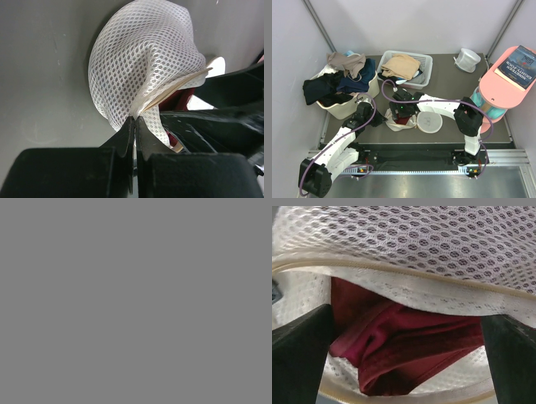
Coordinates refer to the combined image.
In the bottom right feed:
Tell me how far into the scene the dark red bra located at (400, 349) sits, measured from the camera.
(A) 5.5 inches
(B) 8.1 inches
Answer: A
